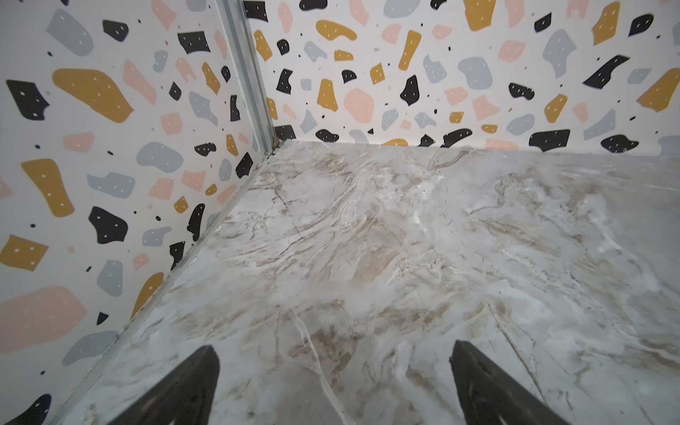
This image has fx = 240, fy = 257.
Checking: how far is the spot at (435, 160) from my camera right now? 403 millimeters.
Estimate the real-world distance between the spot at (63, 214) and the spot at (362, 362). They're about 309 millimeters apart.
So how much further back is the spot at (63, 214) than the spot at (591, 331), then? 31 millimeters, approximately.
